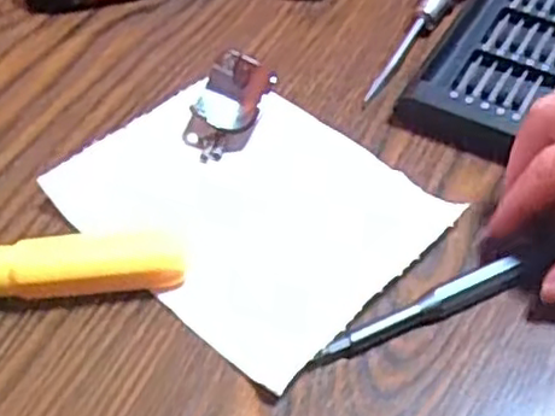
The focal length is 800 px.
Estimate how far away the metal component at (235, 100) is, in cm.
33.3
